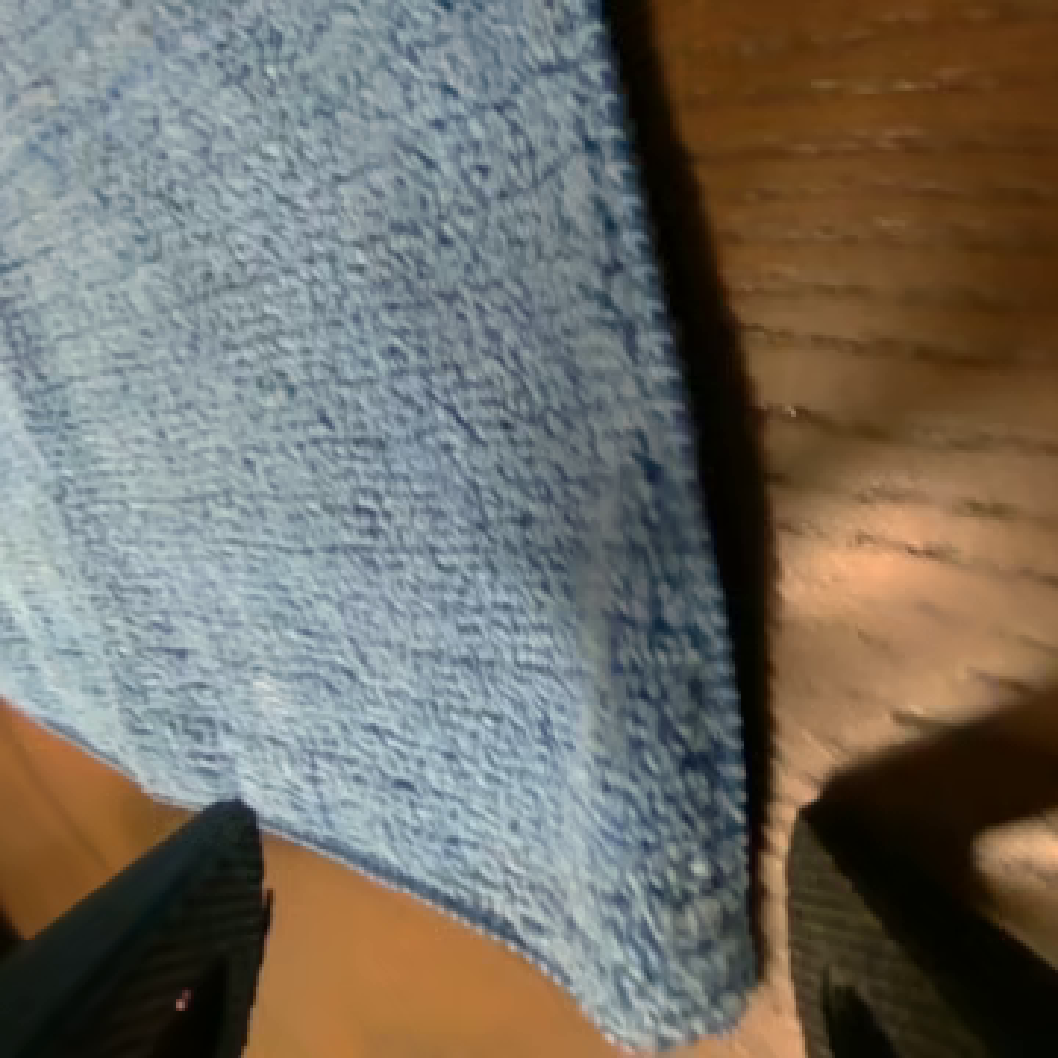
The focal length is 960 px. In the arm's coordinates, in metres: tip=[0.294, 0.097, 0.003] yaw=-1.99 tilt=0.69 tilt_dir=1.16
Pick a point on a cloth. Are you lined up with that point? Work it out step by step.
Cloth: at (213, 248)
Where the gripper would land, going straight down: (603, 798)
Offset right in the picture ≈ -0.071 m
Offset up in the picture ≈ 0.052 m
Picture right, in the arm's axes = (cos(yaw), sin(yaw)) = (cos(-1.99), sin(-1.99)) = (-0.407, -0.913)
Picture up, in the arm's axes = (-sin(yaw), cos(yaw)) = (0.913, -0.407)
Move = offset right × picture right + offset up × picture up = -0.071 × (-0.407, -0.913) + 0.052 × (0.913, -0.407) = (0.076, 0.044) m
Target = tip + move = (0.294, 0.097) + (0.076, 0.044) = (0.370, 0.141) m
Distance to move = √(0.076² + 0.044²) = 0.088 m
Lined up (within 0.02 m)? 0.088 ≥ 0.02, so no
